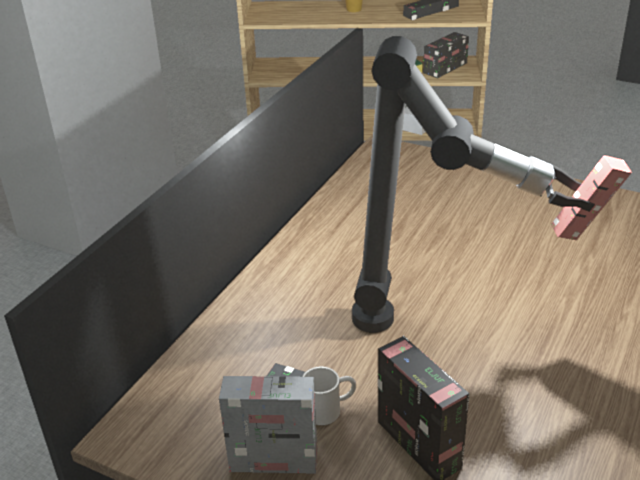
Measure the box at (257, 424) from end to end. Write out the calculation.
Physical span ≈ 16.2 cm
Edge pixels: (222, 424), (315, 424)
Apparent span = 315 − 222 = 93 px
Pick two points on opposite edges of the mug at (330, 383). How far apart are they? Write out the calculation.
Physical span ≈ 9.4 cm
Edge pixels: (326, 367), (339, 414)
Apparent span = √((339 − 326)² + (414 − 367)²) = 49 px
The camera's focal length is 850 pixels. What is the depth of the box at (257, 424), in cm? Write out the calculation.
Distance = focal length × physical span / apparent span = 850 × 16.2 / 93 = 148.1 cm
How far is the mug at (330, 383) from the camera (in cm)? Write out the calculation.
Distance = focal length × physical span / apparent span = 850 × 9.4 / 49 = 163.1 cm
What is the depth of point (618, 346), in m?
1.79
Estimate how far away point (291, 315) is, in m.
1.91
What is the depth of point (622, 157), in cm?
361.5
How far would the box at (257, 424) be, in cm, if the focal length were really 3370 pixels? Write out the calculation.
Distance = focal length × physical span / apparent span = 3370 × 16.2 / 93 = 587.0 cm
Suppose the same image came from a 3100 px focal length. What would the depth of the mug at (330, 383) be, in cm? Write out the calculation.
Distance = focal length × physical span / apparent span = 3100 × 9.4 / 49 = 594.7 cm
